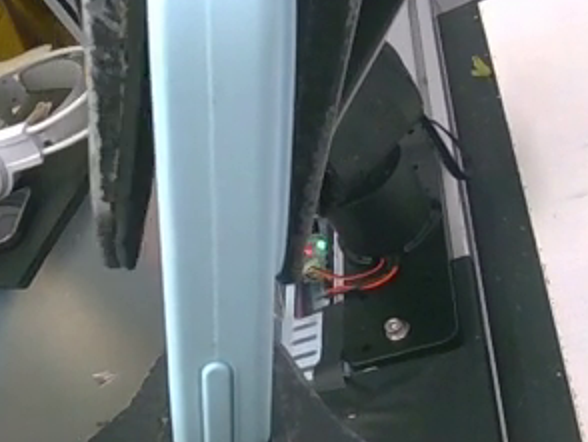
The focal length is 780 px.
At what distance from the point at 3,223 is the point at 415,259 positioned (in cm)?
44.5

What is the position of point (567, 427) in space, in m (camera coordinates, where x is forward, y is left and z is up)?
(0.379, -0.131, -0.099)

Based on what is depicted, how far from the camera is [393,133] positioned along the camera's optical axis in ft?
1.405

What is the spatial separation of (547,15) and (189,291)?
0.587 m

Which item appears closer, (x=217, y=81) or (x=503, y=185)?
(x=217, y=81)

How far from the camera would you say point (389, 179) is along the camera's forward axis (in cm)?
46.0

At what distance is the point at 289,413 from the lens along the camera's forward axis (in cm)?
10.3

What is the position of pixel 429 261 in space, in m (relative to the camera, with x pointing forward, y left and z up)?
(0.481, -0.081, -0.025)

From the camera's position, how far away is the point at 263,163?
0.076 meters

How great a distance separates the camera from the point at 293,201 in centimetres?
10.2

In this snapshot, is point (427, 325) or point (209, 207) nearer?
point (209, 207)

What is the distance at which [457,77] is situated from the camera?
612mm

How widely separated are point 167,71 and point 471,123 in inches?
20.42

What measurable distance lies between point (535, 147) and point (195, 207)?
0.474m

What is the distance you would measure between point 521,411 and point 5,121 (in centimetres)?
59.1

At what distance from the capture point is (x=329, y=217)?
19.02 inches

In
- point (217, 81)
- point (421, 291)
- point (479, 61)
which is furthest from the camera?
point (479, 61)

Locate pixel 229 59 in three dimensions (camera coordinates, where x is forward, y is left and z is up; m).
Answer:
(0.071, 0.006, 0.014)

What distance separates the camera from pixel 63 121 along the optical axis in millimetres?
763

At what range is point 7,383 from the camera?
2.050ft

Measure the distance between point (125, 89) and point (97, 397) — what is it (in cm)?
49.8

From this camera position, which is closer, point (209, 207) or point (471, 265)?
point (209, 207)

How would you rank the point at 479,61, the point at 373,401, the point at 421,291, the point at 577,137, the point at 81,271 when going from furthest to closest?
the point at 81,271 > the point at 479,61 > the point at 577,137 > the point at 421,291 > the point at 373,401
